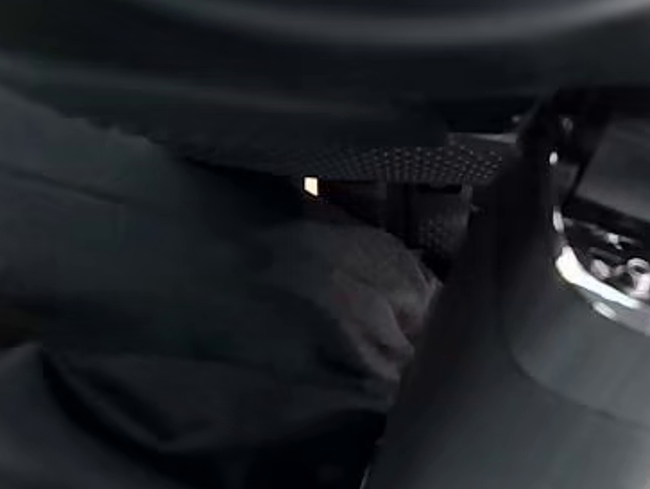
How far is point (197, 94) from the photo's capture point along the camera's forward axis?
0.07 metres

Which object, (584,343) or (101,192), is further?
(101,192)

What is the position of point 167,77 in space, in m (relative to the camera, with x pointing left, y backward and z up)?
(0.018, -0.071, 0.020)

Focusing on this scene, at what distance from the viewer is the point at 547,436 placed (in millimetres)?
80

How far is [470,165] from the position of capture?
102mm

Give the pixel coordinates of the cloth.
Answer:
(85, 425)

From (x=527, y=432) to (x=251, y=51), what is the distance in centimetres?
6.7

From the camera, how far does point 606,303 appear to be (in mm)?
67

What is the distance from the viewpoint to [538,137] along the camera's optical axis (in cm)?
8.0

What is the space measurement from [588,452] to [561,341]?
0.074ft

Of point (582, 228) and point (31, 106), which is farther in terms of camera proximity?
point (31, 106)

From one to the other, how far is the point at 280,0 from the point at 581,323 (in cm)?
5.3

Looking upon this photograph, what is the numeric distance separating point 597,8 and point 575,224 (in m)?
0.04

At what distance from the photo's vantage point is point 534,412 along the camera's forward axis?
7.9 centimetres

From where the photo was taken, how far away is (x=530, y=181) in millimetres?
78

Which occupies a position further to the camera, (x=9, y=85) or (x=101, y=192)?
(x=101, y=192)

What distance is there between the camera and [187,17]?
6.2 centimetres

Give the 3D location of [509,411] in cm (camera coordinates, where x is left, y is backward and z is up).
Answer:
(-2.9, -8.1, -2.6)
